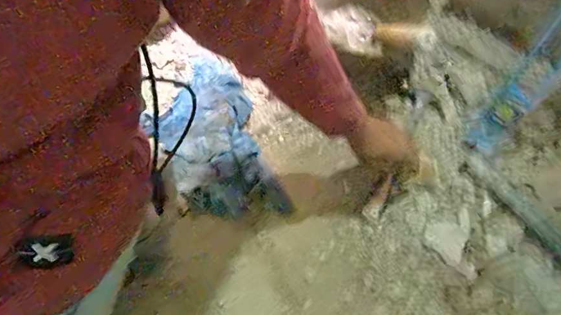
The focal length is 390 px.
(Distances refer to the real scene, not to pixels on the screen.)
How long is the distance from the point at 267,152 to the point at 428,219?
0.318m

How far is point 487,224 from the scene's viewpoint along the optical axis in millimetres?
699

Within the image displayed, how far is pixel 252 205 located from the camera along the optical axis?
2.334ft

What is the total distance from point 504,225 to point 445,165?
13.9 cm

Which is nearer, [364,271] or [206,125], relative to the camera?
[364,271]

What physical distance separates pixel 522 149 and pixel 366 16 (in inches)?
16.22

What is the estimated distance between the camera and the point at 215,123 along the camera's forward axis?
74.8 centimetres

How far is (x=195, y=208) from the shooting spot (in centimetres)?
70.3

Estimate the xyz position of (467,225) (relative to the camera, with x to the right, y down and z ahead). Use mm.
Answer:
(327, 119, 702)

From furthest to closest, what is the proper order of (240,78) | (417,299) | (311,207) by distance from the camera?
(240,78)
(311,207)
(417,299)

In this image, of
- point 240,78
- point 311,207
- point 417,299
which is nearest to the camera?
point 417,299

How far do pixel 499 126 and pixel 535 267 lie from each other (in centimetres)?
25.7

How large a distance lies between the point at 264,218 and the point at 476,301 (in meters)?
0.378

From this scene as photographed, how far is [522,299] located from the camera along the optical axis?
0.669 m

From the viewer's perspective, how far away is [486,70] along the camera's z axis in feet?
2.665

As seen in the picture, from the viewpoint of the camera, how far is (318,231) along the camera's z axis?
71.0cm

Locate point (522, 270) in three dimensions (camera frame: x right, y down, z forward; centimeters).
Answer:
(40.6, 18.9, 67.8)

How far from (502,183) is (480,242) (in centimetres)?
11.7

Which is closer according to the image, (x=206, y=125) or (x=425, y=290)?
(x=425, y=290)

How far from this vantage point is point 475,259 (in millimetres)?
683

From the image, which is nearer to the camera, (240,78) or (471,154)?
(471,154)

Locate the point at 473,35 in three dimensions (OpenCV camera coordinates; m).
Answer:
(0.402, -0.256, 0.817)

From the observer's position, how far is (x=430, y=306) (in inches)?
25.95
